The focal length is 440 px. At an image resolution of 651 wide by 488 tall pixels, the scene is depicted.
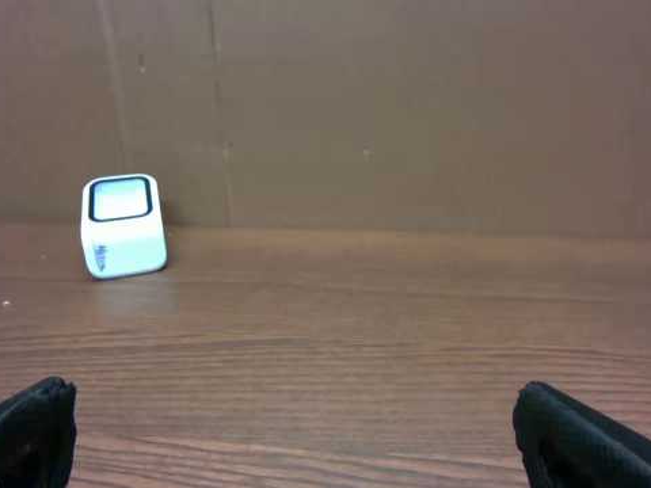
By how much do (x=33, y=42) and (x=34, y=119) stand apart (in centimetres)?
10.3

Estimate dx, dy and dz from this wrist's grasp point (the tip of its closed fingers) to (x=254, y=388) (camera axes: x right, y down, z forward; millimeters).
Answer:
(-53, 82, 257)

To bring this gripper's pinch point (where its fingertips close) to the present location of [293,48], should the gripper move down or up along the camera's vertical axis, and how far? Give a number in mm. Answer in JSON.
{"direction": "up", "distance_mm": 277}

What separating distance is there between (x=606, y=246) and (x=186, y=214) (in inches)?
23.03

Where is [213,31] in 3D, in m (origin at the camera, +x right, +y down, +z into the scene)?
(-0.139, -0.263, 0.536)

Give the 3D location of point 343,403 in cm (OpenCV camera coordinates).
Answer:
(1.4, 12.2, 33.9)

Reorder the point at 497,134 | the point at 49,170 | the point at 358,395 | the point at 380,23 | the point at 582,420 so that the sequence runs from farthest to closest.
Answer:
the point at 49,170 → the point at 497,134 → the point at 380,23 → the point at 358,395 → the point at 582,420

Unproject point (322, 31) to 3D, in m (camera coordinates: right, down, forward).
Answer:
(-0.005, -0.257, 0.531)

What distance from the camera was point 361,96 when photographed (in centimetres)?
56.2

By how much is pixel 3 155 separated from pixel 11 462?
71.5cm

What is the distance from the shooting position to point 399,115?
0.570 metres

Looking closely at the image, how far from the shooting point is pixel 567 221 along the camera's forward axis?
0.622 metres

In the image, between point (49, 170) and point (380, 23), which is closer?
point (380, 23)

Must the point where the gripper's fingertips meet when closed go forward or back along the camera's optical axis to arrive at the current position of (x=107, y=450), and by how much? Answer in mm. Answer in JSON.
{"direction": "forward", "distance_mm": 200}

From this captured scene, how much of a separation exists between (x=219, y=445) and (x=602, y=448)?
281 mm

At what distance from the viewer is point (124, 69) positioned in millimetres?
560

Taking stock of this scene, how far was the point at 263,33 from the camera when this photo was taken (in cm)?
53.4

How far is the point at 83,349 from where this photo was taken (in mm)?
390

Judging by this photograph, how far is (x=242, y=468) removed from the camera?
0.286 meters

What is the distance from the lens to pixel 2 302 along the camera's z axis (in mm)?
457

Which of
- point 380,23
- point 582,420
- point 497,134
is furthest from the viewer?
point 497,134

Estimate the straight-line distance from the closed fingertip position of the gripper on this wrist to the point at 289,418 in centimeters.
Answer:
25.0

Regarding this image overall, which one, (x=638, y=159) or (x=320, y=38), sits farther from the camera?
(x=638, y=159)

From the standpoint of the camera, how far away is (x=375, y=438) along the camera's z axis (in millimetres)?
310

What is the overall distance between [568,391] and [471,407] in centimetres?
8.4

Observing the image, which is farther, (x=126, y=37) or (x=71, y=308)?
(x=126, y=37)

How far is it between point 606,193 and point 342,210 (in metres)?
0.354
